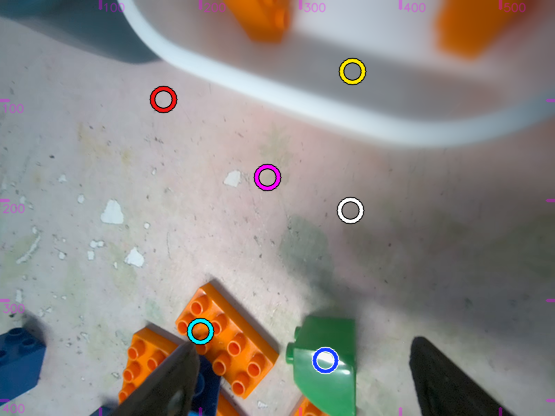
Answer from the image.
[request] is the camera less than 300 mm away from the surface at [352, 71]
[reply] yep
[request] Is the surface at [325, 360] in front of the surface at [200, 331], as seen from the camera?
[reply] yep
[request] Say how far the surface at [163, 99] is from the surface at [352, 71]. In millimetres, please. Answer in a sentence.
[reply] The straight-line distance between the surface at [163, 99] and the surface at [352, 71] is 122 mm.
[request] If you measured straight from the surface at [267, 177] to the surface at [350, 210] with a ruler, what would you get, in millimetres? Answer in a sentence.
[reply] A string stretched from the surface at [267, 177] to the surface at [350, 210] would measure 53 mm.
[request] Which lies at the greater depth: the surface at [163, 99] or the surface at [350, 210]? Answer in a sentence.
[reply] Of the surface at [163, 99] and the surface at [350, 210], the one sitting further away is the surface at [163, 99].
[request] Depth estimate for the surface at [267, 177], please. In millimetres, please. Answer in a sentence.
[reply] In camera coordinates, the surface at [267, 177] has a depth of 144 mm.
